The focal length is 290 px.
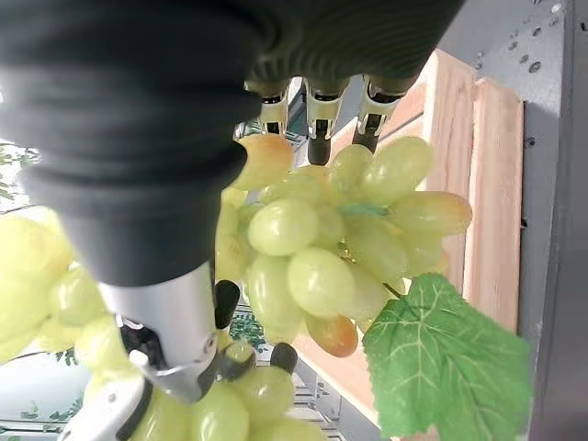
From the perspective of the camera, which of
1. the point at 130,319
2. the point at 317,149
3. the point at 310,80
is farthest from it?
the point at 317,149

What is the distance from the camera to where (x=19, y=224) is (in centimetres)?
10.9

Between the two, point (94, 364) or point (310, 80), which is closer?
point (94, 364)

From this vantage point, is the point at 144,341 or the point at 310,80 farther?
the point at 310,80

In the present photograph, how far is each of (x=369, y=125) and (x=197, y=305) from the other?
5.08 inches

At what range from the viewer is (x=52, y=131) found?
4.7 centimetres

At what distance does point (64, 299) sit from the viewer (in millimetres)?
109

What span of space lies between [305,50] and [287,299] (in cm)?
8.2

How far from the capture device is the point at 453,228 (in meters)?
0.12

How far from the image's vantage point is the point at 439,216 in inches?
4.70

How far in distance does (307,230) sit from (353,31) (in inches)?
2.40

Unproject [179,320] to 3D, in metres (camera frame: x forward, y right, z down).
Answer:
(0.074, -0.026, 0.022)

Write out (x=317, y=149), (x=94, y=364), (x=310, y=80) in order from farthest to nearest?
(x=317, y=149) → (x=310, y=80) → (x=94, y=364)

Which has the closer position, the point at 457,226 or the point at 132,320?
the point at 132,320

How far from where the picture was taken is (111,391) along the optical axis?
107mm

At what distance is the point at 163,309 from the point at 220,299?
0.06 m

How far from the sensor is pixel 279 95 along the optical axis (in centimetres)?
13.5

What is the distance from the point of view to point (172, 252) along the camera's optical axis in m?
0.06

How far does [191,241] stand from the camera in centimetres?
6.5

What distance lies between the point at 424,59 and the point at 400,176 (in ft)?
0.13

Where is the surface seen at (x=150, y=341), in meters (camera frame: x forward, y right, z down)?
(0.075, -0.033, 0.027)

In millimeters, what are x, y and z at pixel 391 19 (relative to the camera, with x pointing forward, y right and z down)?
(70, 27, -52)

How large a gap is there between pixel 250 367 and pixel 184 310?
76 millimetres
